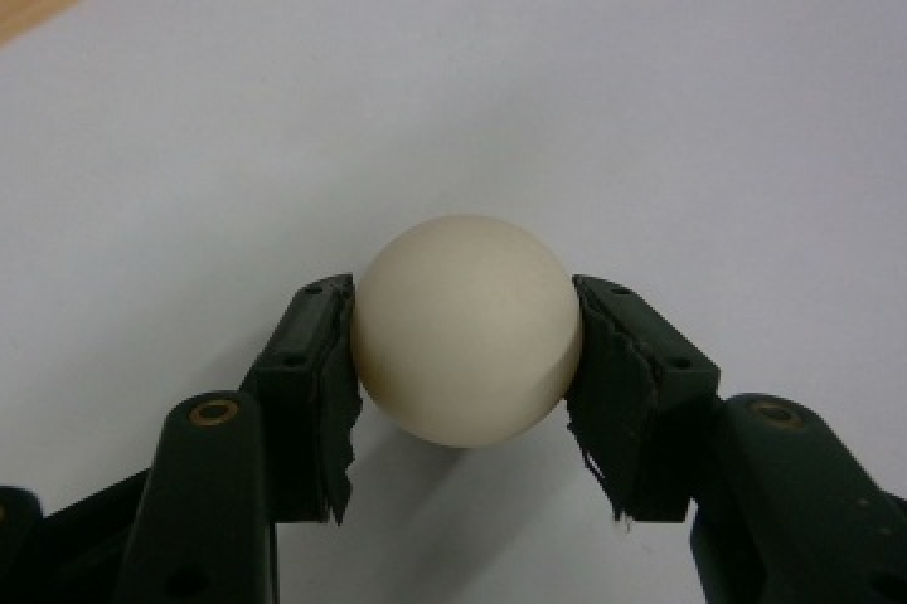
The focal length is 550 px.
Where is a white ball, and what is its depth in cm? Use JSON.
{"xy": [467, 315], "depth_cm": 7.2}
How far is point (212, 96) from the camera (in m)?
0.164
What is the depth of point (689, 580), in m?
0.120
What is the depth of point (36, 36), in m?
0.172
